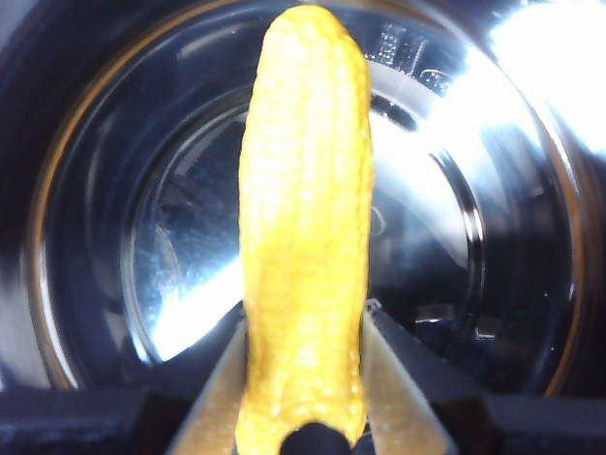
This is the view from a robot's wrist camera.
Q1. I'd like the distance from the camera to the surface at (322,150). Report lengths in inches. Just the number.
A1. 4.3

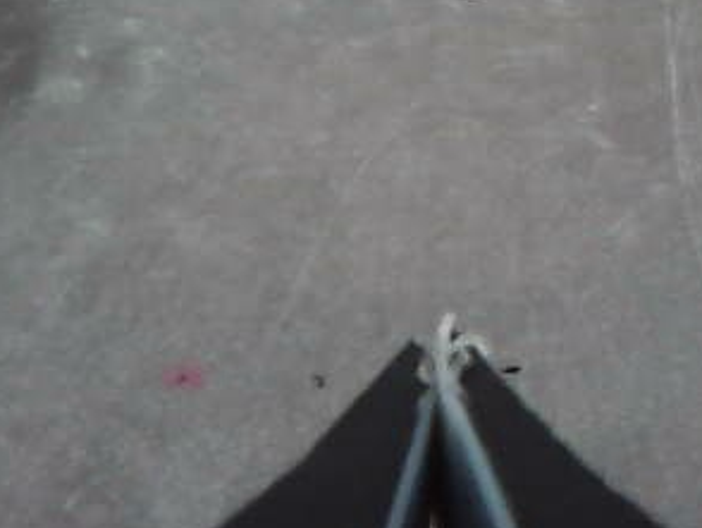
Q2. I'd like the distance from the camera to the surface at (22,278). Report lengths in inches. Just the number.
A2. 13.3

